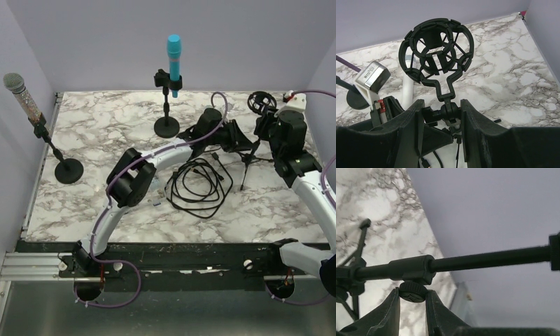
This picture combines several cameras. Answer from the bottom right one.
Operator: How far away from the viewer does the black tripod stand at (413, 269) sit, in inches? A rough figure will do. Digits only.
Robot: 6
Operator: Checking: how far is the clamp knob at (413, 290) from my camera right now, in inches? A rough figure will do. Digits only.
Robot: 5
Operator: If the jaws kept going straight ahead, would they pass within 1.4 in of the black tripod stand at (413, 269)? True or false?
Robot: True
